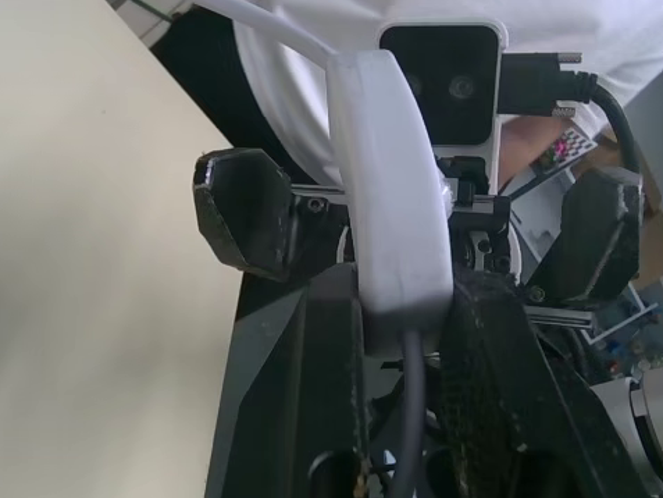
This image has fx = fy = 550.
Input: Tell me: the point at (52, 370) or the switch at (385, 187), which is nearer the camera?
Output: The switch at (385, 187).
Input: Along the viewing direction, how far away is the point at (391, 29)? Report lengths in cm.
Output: 18.1 cm.
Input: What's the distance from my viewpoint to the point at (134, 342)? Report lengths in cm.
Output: 33.8 cm.
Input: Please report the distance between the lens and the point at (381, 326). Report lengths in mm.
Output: 84 mm.
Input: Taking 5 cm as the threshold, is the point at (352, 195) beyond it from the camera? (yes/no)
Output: Yes.
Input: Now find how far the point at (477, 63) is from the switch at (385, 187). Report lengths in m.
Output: 0.116 m.
